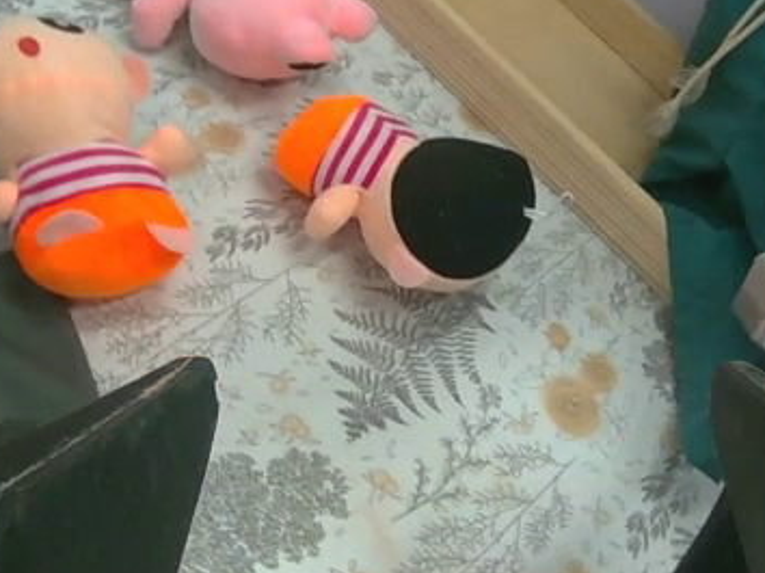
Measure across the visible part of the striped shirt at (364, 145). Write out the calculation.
Physical size ≈ 7.3 cm
Edge pixels: (314, 196), (394, 116)
Size in pixels = √((394 - 314)² + (196 - 116)²) = 113 px
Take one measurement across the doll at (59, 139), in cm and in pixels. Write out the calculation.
Physical size ≈ 15.5 cm
Edge pixels: (11, 19), (123, 295)
Size in pixels = √((123 - 11)² + (295 - 19)²) = 298 px
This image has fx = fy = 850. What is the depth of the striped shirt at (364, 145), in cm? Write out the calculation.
Distance = focal length · physical size / size in pixels = 850 · 7.3 / 113 = 54.9 cm
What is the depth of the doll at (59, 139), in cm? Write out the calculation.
Distance = focal length · physical size / size in pixels = 850 · 15.5 / 298 = 44.2 cm
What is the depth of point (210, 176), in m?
0.558
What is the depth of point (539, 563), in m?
0.501
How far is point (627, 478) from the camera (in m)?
0.565
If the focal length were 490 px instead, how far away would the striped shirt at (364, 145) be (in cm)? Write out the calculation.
Distance = focal length · physical size / size in pixels = 490 · 7.3 / 113 = 31.7 cm
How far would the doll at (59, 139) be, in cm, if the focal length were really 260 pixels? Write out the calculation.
Distance = focal length · physical size / size in pixels = 260 · 15.5 / 298 = 13.5 cm
